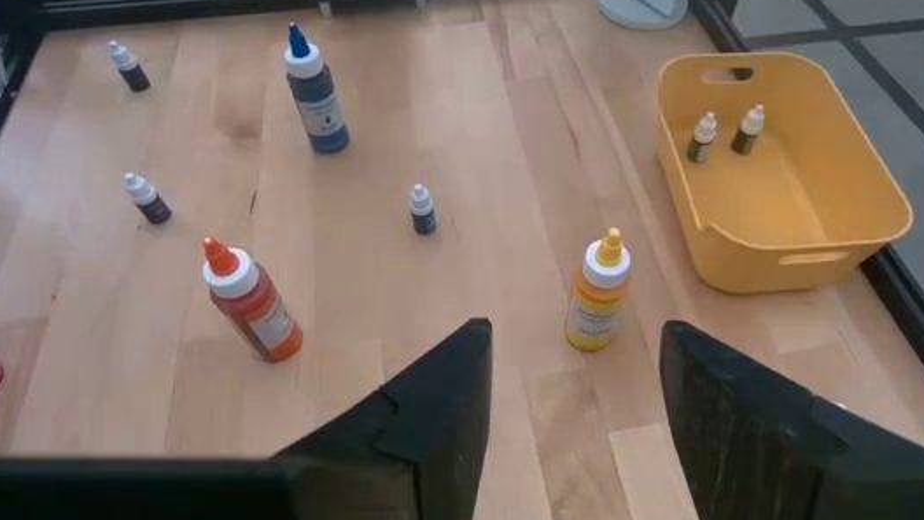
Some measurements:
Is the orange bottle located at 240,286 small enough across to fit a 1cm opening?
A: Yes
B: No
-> B
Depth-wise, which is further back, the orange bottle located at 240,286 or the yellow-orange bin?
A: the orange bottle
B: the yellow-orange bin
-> B
